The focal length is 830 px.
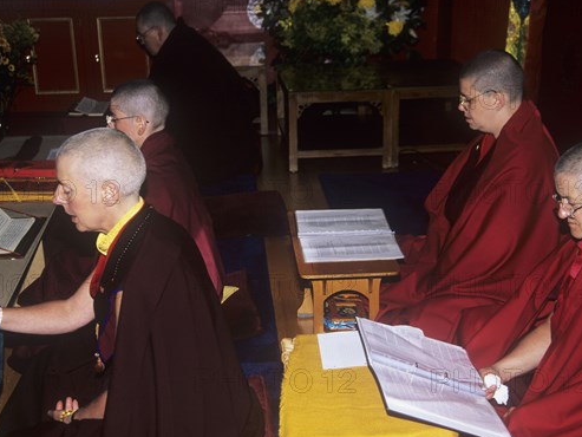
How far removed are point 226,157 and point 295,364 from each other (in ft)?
13.2

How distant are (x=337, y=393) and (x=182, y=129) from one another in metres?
4.23

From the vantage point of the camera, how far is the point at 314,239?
3676 mm

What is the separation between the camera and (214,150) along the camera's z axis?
6.56 m

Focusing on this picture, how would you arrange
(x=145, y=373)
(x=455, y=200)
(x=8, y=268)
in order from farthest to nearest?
1. (x=455, y=200)
2. (x=8, y=268)
3. (x=145, y=373)

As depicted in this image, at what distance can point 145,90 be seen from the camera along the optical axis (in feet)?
12.3

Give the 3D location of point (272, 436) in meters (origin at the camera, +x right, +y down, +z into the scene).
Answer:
(-0.07, 0.75, 2.85)

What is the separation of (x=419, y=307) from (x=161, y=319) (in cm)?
154

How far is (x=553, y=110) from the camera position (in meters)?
6.71

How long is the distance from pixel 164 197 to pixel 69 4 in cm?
582

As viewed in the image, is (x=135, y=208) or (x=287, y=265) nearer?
(x=135, y=208)

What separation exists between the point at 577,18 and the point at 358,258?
3.68m

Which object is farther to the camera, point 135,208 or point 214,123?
point 214,123

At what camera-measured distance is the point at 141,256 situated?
2495 mm

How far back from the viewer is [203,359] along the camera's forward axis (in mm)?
2526

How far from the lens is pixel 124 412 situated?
7.92ft

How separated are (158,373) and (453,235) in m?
1.73

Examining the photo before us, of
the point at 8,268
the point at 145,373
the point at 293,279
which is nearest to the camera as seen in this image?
the point at 145,373

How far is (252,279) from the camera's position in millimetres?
4894

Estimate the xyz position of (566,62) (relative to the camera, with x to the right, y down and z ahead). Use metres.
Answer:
(2.17, -1.23, 6.47)

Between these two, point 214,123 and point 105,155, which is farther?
point 214,123

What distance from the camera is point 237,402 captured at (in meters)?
2.65

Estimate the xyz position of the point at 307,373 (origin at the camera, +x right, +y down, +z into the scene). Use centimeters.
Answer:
(5, 50, 268)
